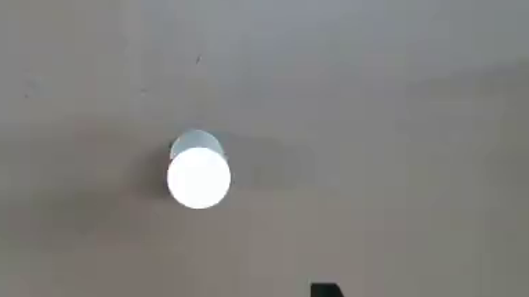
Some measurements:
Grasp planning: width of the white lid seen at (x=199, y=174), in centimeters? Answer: 5.4
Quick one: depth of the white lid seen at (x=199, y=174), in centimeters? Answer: 46.6
